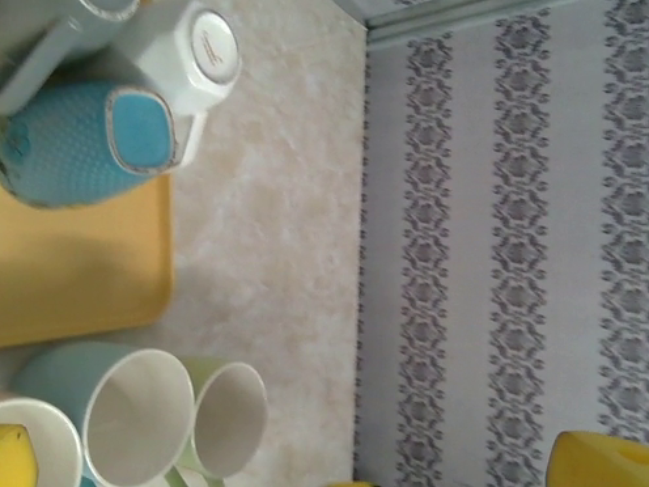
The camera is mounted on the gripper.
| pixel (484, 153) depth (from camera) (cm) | 76.0 |
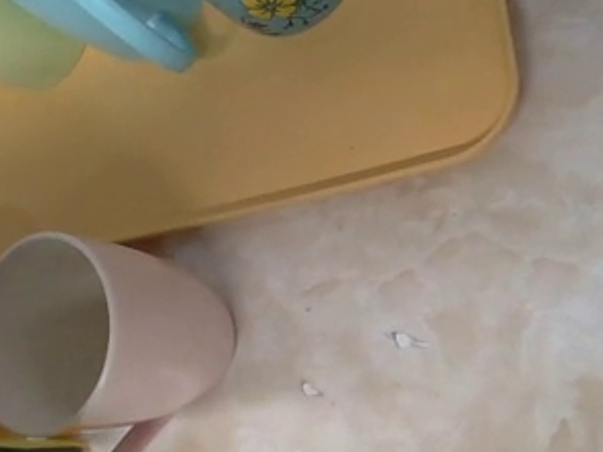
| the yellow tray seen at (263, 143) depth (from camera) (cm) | 40.6 |
